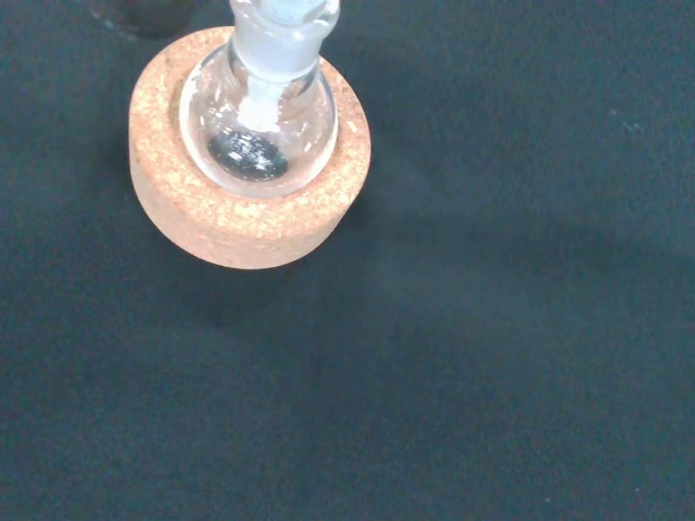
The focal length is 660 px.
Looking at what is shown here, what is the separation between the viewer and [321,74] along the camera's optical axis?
20.3cm

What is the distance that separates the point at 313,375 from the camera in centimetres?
22.2

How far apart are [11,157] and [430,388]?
16.0 cm

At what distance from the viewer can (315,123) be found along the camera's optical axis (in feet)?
0.687

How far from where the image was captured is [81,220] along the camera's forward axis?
0.217 meters

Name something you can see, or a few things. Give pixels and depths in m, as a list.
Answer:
- flask (258, 124): 0.202 m

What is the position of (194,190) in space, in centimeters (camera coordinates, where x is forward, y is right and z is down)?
(20.3, -4.7, -2.2)

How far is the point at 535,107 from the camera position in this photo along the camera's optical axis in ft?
0.961

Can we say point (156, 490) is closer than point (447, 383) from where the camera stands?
Yes

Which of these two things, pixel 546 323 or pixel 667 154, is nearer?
pixel 546 323

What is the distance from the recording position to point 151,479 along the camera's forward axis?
19.8 cm

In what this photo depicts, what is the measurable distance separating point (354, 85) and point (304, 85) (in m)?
0.081

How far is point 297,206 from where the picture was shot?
21.2 cm

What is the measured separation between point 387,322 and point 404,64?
0.114 meters

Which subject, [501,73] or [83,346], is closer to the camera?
[83,346]

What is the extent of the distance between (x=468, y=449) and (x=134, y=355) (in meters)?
0.116

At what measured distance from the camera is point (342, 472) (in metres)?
0.214

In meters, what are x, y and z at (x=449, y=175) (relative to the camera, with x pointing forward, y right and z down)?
(0.267, 0.040, -0.035)
